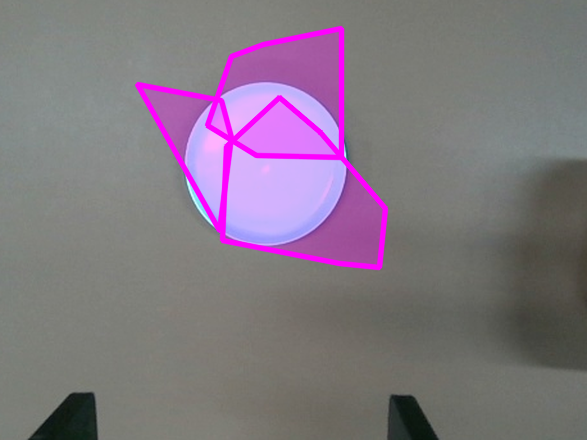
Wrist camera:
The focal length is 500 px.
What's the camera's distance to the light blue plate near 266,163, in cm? 58.3
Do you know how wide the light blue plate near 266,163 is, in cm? 18.8
